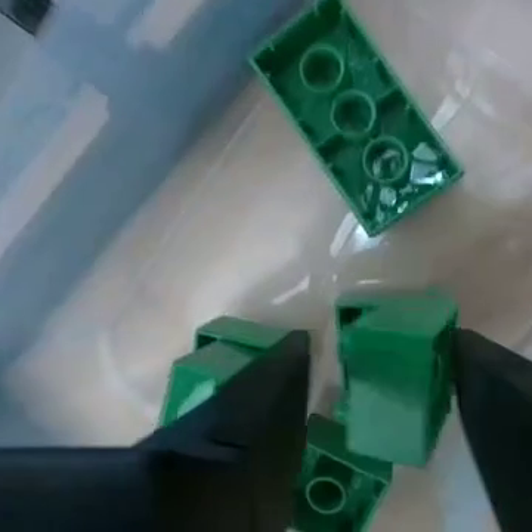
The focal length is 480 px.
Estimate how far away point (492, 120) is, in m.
0.15
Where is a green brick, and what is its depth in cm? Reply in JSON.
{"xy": [379, 148], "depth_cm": 13.8}
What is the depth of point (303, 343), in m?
0.10
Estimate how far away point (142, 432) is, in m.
0.19
